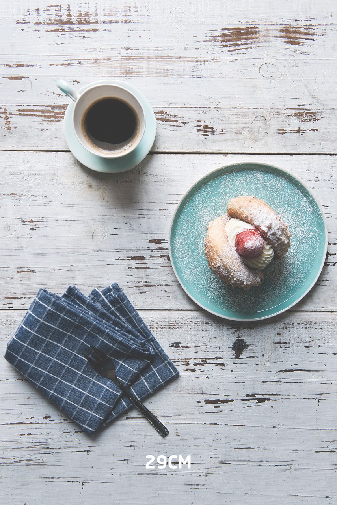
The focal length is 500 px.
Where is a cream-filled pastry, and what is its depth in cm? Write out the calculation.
Pixel: (245, 242)
Opposite edges: (222, 279), (267, 204)
Apparent size = √((267 − 222)² + (279 − 204)²) = 87 px
Actual size ≈ 11.6 cm
Distance = focal length × actual size ÷ apparent size = 500 × 11.6 ÷ 87 = 66.7 cm
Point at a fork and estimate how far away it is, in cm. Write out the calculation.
Pixel: (111, 373)
Opposite edges: (86, 347), (166, 434)
Apparent size = √((166 − 86)² + (434 − 347)²) = 118 px
Actual size ≈ 17.0 cm
Distance = focal length × actual size ÷ apparent size = 500 × 17.0 ÷ 118 = 72.0 cm
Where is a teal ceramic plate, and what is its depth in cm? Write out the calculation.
Pixel: (278, 270)
Opposite edges: (172, 264), (322, 217)
Apparent size = √((322 − 172)² + (264 − 217)²) = 157 px
Actual size ≈ 22.4 cm
Distance = focal length × actual size ÷ apparent size = 500 × 22.4 ÷ 157 = 71.3 cm
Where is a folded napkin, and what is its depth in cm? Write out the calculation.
Pixel: (68, 341)
Opposite edges: (19, 326), (165, 382)
Apparent size = √((165 − 19)² + (382 − 326)²) = 156 px
Actual size ≈ 22.4 cm
Distance = focal length × actual size ÷ apparent size = 500 × 22.4 ÷ 156 = 71.8 cm
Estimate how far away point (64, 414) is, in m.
0.745
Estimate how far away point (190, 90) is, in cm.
73.4
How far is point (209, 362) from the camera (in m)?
0.742
